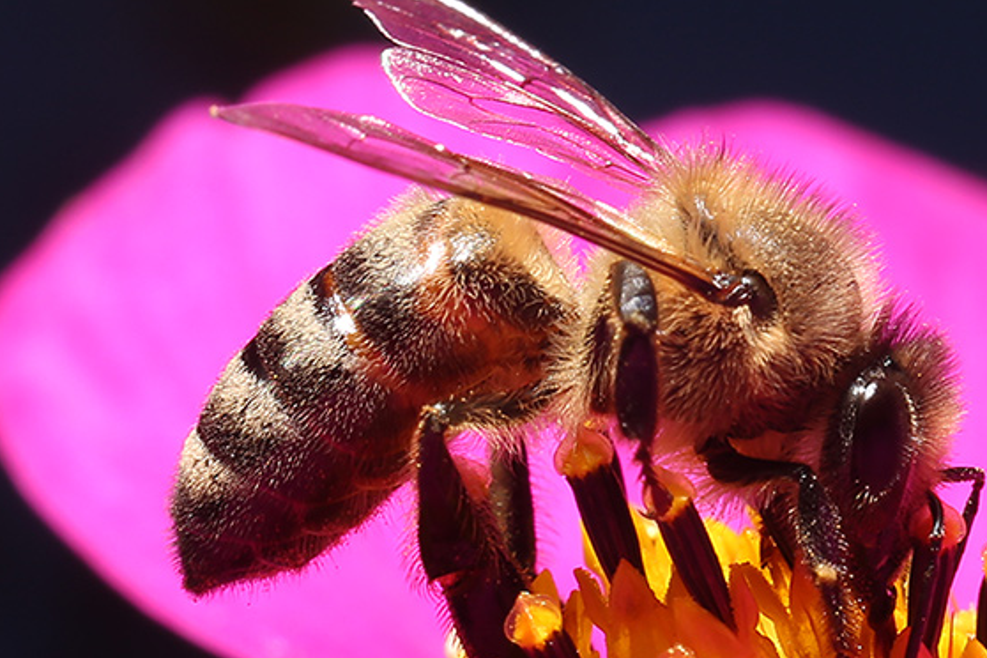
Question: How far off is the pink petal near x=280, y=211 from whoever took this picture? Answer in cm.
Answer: 7.1

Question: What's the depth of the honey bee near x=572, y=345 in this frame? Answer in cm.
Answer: 5.6

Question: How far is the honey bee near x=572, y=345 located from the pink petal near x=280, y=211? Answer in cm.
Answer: 1.7

